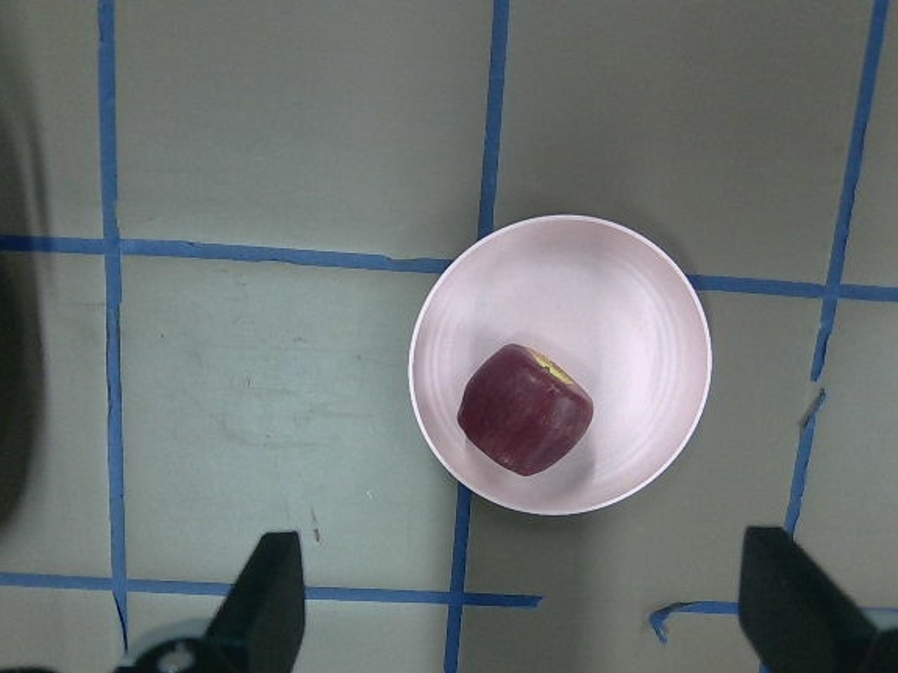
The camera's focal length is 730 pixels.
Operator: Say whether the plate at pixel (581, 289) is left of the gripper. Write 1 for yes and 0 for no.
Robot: 0
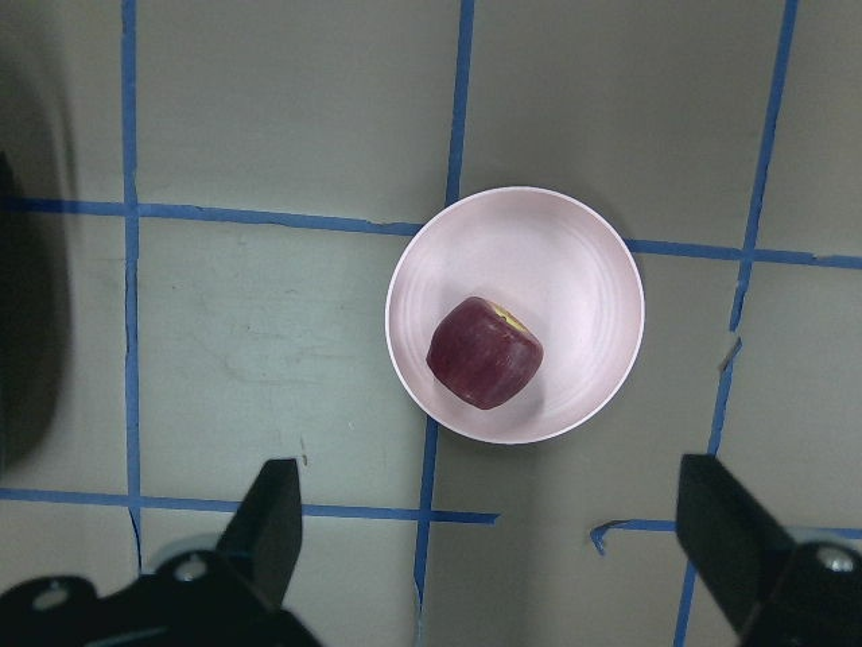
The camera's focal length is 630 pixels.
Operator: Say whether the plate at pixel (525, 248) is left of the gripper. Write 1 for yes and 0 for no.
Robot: 0
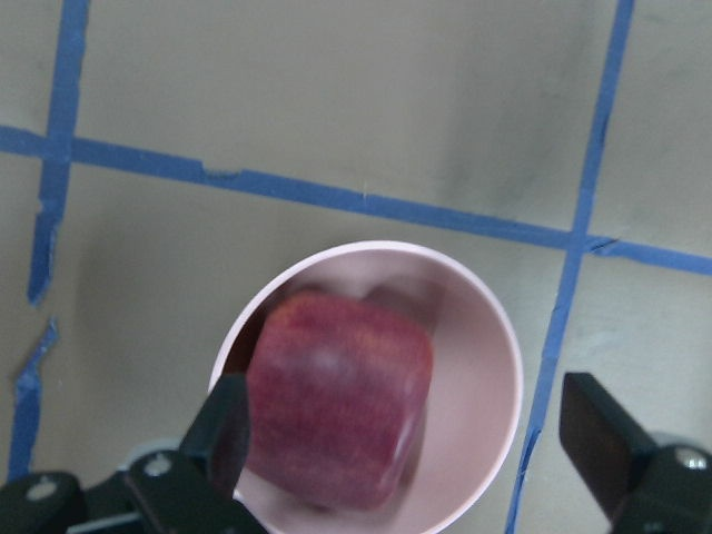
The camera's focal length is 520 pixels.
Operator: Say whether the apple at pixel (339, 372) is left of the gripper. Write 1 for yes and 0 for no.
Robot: 1
